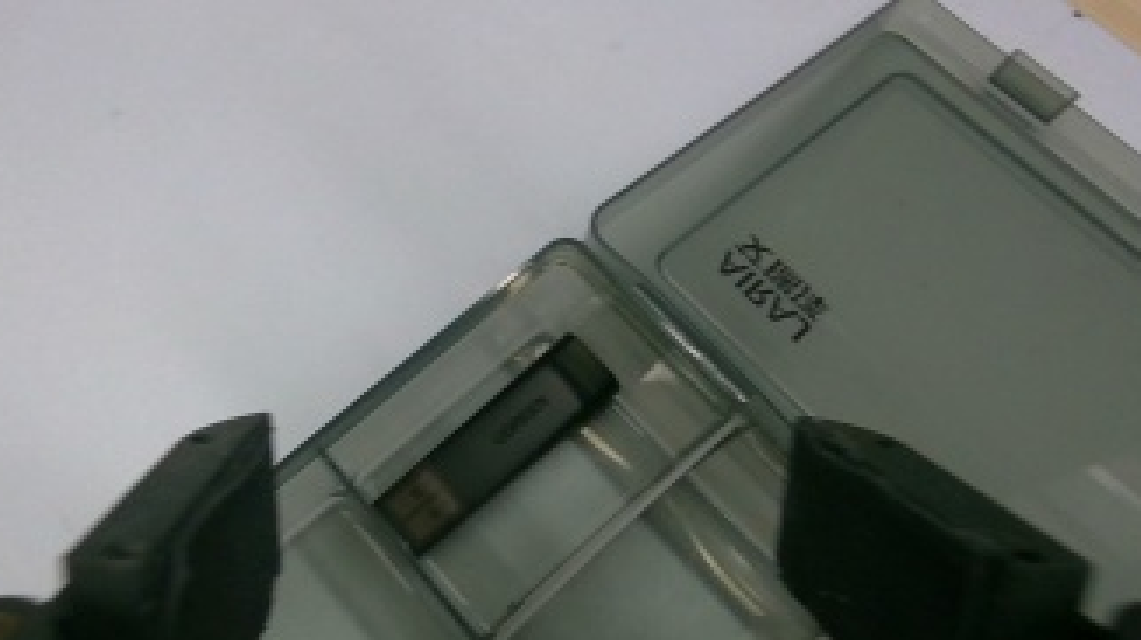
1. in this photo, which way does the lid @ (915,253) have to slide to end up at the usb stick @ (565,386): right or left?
Left.
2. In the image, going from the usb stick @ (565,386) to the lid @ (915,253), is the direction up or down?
Up.
